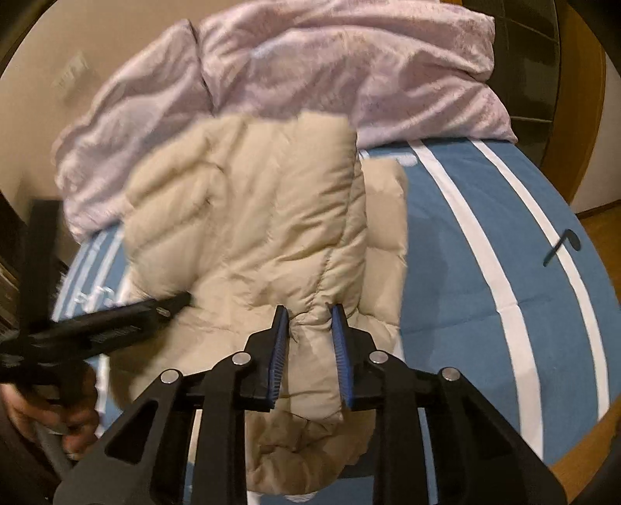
> Nearer to camera: the surface at 410,343, or the surface at 373,362?
A: the surface at 410,343
B: the surface at 373,362
B
> Which object, the surface at 385,59 or the surface at 505,295, has more distance to the camera?
A: the surface at 505,295
B: the surface at 385,59
B
> I'd like the distance from the camera to the surface at 483,266.
A: 199 millimeters
B: 288 millimeters
C: 417 millimeters
A
